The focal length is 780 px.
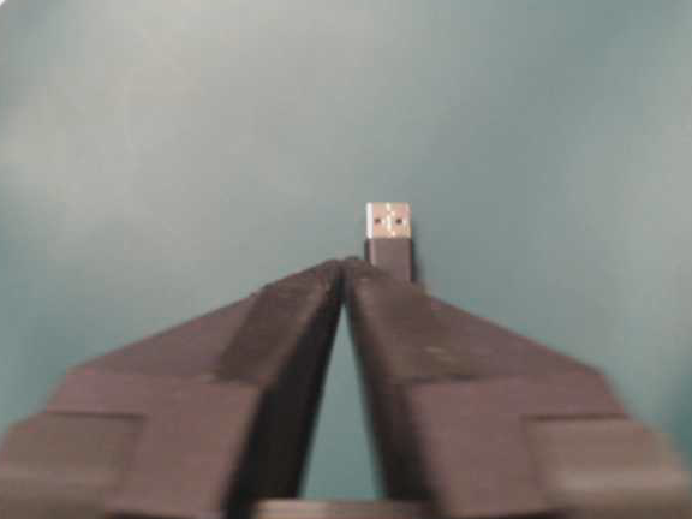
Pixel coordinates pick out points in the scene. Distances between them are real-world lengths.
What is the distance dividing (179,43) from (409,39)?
0.080 metres

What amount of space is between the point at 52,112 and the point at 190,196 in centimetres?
6.0

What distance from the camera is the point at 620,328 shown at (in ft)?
0.694

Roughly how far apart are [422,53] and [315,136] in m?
0.051

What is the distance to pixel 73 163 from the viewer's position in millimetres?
249

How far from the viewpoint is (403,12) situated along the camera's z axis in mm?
281

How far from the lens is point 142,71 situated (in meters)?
0.267

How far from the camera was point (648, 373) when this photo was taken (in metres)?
0.204

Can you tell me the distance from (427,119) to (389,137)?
0.048 feet

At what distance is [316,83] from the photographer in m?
0.265

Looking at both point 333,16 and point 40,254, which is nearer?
point 40,254

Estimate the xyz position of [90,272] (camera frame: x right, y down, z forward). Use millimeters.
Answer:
(-74, 4, 228)

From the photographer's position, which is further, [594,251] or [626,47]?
[626,47]

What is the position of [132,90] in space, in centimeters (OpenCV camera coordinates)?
(-7.1, -5.7, 26.3)

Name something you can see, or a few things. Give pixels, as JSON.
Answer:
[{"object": "USB cable", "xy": [389, 242]}]

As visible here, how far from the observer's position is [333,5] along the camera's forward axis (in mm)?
283

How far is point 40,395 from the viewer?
0.206 metres
